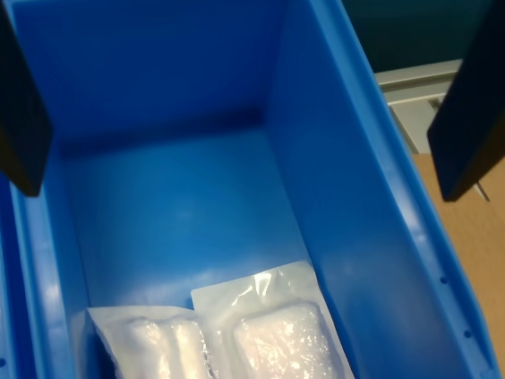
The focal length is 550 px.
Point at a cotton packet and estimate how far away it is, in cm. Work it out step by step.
Position in the image: (270, 319)
Opposite edges: (231, 367), (334, 327)
Size in pixels = √((334 − 231)² + (367 − 327)²) = 110 px
Actual size ≈ 5.8 cm
Distance = focal length × actual size ÷ size in pixels = 550 × 5.8 ÷ 110 = 29.0 cm
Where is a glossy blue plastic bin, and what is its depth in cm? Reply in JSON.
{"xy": [229, 147], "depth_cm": 36.0}
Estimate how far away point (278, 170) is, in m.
0.355
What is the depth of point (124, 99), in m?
0.322
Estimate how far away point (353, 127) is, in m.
0.238
